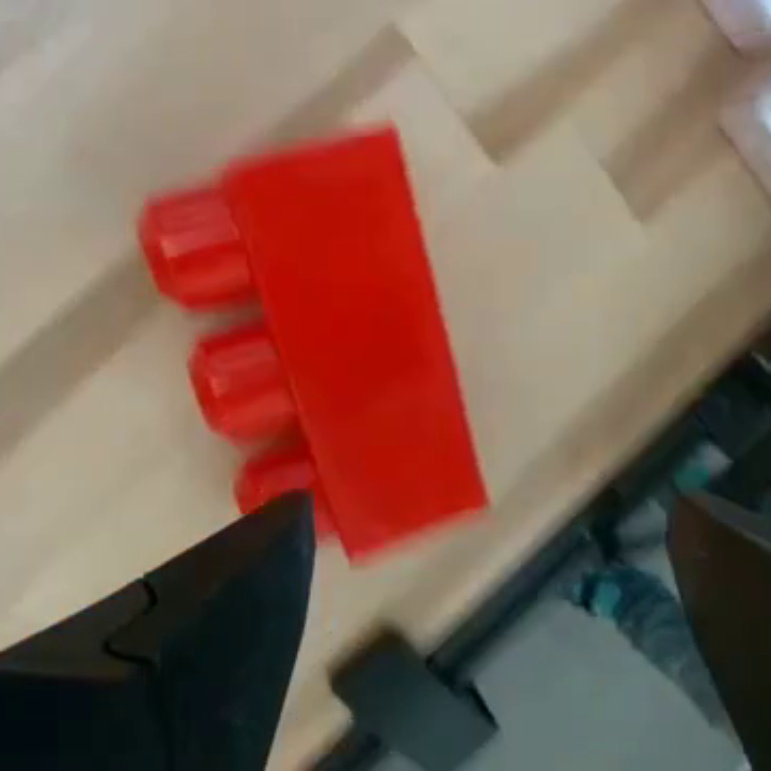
The Euclidean distance from the gripper fingertips to the red brick located at 318,354 is 6.3cm.
